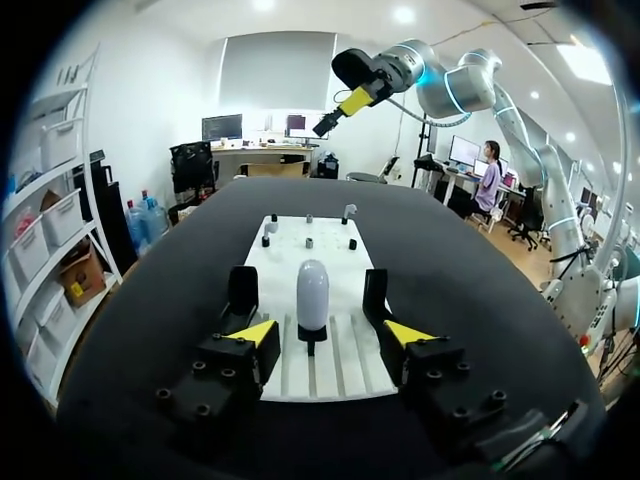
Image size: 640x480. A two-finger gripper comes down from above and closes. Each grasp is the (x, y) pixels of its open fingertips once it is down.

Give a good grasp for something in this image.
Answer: [[283, 307], [341, 310]]

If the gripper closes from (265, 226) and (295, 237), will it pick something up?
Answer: No

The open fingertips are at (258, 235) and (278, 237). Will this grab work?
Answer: Yes

